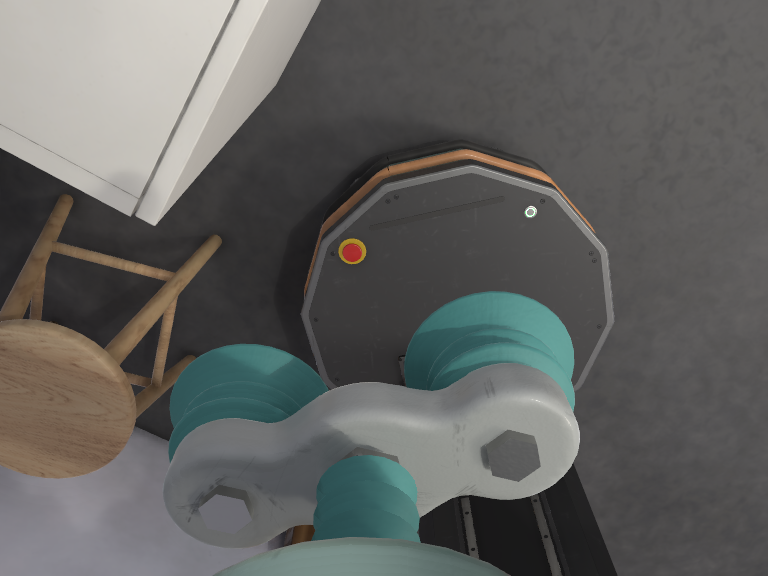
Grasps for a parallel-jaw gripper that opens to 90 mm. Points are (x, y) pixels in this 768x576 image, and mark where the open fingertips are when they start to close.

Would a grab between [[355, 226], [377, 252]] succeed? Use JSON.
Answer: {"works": false, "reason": "misses"}

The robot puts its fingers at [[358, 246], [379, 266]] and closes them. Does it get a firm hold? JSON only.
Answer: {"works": false, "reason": "finger_hits_object"}

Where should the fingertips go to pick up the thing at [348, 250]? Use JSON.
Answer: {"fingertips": [[335, 249], [368, 252]]}

